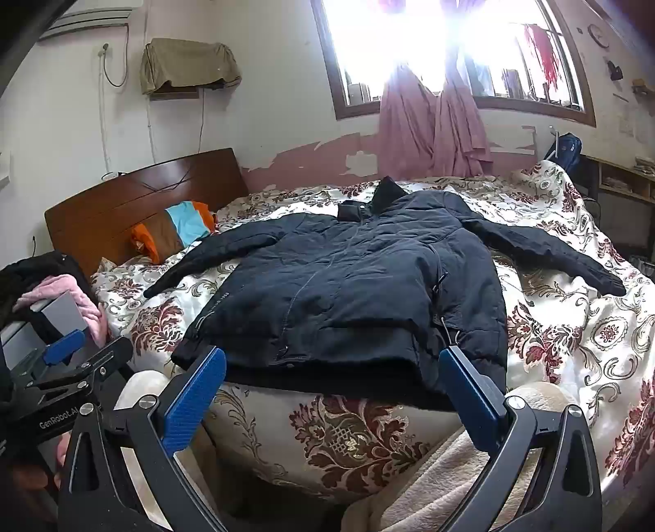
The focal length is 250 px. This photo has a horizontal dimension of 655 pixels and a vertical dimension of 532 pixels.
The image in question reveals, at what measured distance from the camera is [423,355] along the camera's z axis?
0.758ft

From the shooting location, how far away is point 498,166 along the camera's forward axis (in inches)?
43.70

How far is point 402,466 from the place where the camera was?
21.4cm

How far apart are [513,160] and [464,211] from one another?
1.014 meters

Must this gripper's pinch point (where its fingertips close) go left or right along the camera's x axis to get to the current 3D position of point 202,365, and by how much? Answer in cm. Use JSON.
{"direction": "left", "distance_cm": 5.5}

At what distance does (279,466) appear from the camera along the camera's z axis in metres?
0.262

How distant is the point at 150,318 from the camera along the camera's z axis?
1.464 ft

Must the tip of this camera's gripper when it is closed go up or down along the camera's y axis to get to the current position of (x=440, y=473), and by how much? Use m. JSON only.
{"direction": "down", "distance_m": 0.123}

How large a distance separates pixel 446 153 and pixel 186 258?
4.431 feet

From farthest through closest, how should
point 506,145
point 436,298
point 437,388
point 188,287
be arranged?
point 506,145, point 188,287, point 436,298, point 437,388

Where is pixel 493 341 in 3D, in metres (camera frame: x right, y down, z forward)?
(0.177, 0.069, 0.222)

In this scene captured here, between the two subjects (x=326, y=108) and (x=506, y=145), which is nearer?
(x=506, y=145)

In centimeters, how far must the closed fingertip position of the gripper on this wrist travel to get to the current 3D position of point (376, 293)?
14.8

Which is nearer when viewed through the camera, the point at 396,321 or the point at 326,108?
the point at 396,321

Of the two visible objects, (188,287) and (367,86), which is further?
(367,86)

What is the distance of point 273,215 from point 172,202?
2.684 feet

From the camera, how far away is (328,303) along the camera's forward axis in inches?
11.44

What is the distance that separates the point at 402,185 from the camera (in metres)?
1.156

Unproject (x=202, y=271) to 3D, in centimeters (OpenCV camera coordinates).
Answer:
(-32.0, -1.5, 58.8)

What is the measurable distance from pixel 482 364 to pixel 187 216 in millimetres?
1438

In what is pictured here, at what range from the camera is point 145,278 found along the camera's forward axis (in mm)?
788

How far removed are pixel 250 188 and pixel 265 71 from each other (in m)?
0.978

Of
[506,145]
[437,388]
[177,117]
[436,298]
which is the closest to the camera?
[437,388]

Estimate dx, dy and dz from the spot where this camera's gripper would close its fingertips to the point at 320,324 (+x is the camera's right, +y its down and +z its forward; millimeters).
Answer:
(-9, 14, 134)

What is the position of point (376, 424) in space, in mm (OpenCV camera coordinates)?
(51, 157, 233)

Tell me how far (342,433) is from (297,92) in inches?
72.68

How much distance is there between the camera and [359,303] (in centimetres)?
26.3
